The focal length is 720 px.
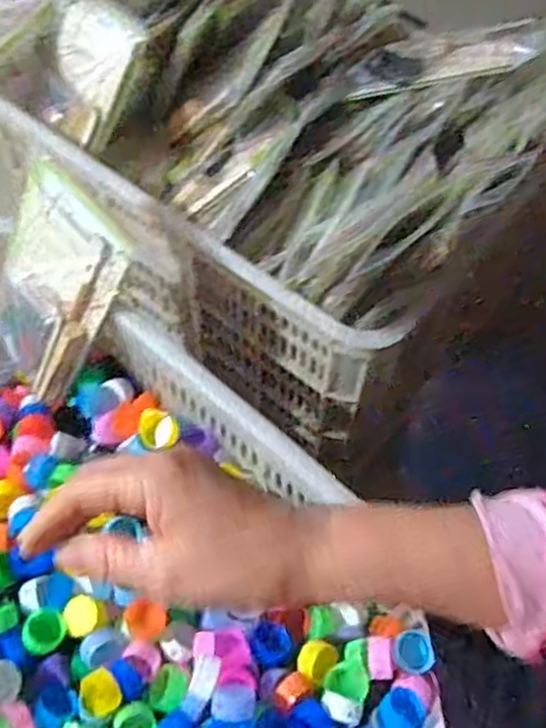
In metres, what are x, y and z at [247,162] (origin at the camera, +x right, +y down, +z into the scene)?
(-0.026, -0.198, 0.708)

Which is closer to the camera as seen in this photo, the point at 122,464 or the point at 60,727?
the point at 122,464

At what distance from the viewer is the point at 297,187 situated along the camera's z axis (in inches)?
28.58

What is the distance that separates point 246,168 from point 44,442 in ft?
1.072

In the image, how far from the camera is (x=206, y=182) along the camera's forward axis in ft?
2.554

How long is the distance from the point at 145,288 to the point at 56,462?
283 millimetres

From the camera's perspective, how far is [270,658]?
59.6cm

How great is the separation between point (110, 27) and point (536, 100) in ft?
1.500

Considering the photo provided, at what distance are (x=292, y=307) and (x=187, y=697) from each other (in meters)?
0.343

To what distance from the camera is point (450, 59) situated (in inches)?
29.82

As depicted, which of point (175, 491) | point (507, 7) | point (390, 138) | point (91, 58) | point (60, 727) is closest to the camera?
point (175, 491)

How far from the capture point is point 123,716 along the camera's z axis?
1.858 ft

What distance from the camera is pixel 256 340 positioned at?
778 millimetres

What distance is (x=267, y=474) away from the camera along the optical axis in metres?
0.629

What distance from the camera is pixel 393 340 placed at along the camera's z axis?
0.638 metres

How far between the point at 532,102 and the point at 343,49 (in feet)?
0.664

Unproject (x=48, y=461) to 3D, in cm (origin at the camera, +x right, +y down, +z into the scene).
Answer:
(-20.7, 8.9, 65.8)

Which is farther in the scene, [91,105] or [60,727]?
[91,105]

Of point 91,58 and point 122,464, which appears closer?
point 122,464

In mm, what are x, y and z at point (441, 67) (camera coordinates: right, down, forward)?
(174, -308, 756)

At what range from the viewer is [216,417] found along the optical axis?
63.4 centimetres

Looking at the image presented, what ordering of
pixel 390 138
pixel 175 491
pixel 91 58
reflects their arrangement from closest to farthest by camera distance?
1. pixel 175 491
2. pixel 390 138
3. pixel 91 58

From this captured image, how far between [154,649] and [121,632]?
0.031 meters
